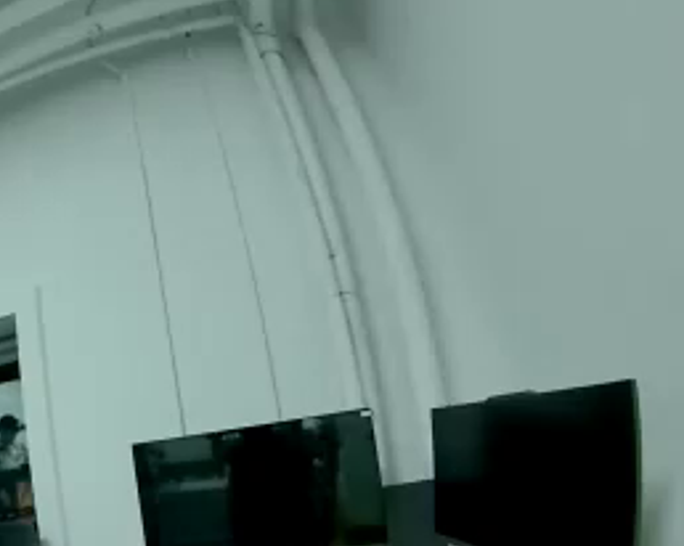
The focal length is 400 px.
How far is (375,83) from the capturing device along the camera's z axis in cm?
165.8

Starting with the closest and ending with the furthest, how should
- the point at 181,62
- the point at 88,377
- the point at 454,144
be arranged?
the point at 88,377 → the point at 454,144 → the point at 181,62

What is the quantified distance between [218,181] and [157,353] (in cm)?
64.3

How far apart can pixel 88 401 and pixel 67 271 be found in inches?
19.17

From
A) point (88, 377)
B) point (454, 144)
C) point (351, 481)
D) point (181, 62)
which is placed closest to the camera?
point (351, 481)

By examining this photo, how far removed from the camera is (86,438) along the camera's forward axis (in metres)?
1.004

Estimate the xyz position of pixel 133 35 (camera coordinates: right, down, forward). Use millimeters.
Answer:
(-730, -1030, 1499)

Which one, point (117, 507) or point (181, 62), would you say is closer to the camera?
point (117, 507)

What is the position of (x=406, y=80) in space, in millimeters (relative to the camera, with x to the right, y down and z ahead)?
(256, -676, 1545)

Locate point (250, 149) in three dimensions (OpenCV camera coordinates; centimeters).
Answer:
(-29.9, -44.8, 147.8)

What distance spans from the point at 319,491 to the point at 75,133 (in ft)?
5.230

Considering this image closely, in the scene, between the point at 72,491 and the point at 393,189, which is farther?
the point at 393,189

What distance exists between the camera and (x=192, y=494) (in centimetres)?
83.0

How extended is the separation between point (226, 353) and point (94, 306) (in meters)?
0.491

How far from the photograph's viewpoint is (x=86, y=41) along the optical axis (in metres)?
1.423

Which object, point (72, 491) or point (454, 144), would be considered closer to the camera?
point (72, 491)

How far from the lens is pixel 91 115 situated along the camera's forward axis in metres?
1.467

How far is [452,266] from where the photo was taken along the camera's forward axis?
139.1 centimetres

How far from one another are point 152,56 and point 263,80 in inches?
21.77

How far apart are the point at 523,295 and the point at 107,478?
130.3 centimetres

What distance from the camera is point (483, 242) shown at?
1.268m

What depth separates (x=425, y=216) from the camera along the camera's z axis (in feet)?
4.756

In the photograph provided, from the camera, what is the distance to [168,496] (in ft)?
2.681
